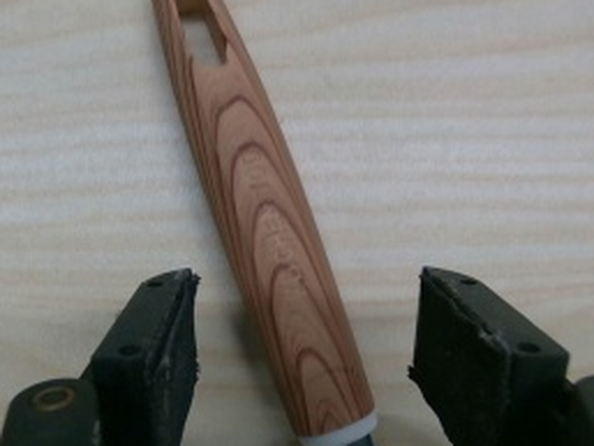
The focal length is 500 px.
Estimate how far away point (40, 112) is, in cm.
14.2
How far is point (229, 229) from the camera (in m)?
0.131
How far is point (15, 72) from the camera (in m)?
0.141
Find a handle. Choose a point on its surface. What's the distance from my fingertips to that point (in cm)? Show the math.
Where the fingertips would meet: pixel (311, 304), depth ≈ 11.4 cm
Handle: pixel (248, 176), depth ≈ 13.0 cm
Ahead = object depth − fingertip depth = 13.0 − 11.4 = 1.6 cm
Right of the fingertips ≈ -1.5 cm
Down from the fingertips ≈ -3.2 cm
Distance = √(ahead² + right² + down²) = √(1.6² + (-1.5)² + (-3.2)²) = 3.9 cm
